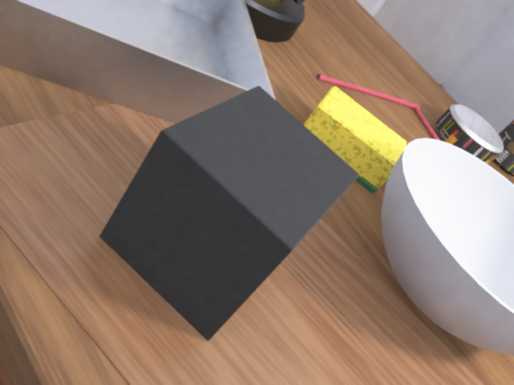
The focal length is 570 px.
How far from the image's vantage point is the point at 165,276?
30.2cm

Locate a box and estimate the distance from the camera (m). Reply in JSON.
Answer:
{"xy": [224, 204], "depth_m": 0.267}

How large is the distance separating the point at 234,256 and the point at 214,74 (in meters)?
0.269

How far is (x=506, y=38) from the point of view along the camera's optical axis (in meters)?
3.790

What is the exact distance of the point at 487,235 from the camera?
51.0 centimetres

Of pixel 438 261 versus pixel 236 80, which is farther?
pixel 236 80

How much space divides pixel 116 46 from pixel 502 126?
3655 mm

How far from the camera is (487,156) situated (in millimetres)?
691

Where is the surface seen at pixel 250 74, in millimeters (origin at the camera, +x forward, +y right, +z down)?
(474, -6, -99)

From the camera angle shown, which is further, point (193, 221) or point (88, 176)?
point (88, 176)

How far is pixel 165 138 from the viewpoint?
0.269 metres

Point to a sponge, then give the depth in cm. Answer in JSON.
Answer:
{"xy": [356, 138], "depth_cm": 49.9}

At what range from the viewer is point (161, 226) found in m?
0.290

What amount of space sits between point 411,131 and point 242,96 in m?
0.394

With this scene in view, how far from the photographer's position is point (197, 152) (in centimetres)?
27.0

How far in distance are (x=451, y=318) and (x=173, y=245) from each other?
0.663 ft

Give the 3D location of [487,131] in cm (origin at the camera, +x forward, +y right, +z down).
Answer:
(71.5, 29.1, -7.7)

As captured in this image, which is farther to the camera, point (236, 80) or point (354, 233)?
point (236, 80)

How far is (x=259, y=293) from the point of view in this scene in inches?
13.89
